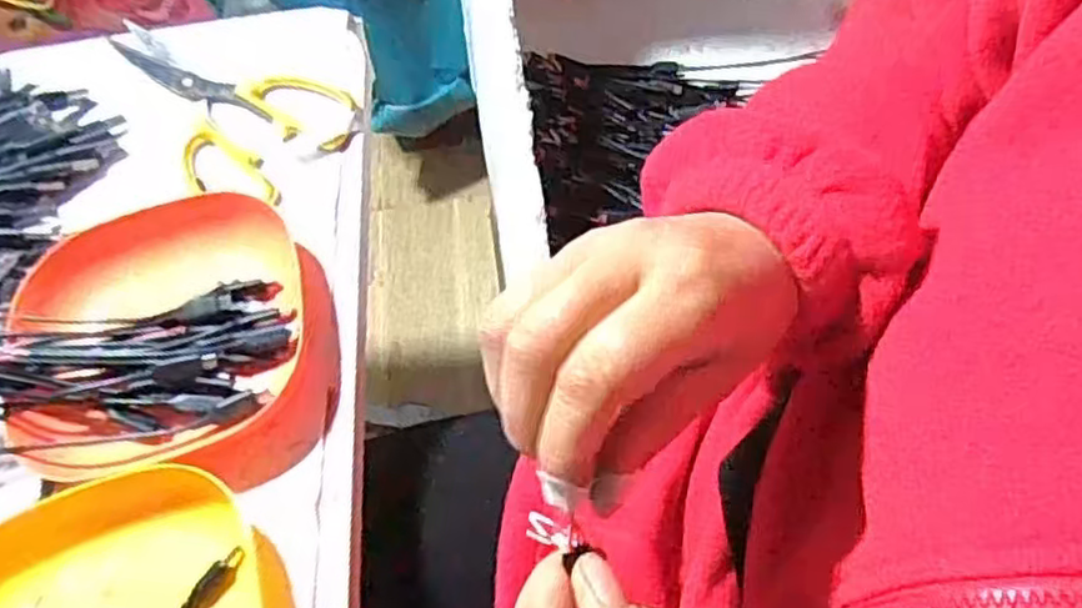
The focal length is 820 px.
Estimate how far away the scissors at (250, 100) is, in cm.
48.0
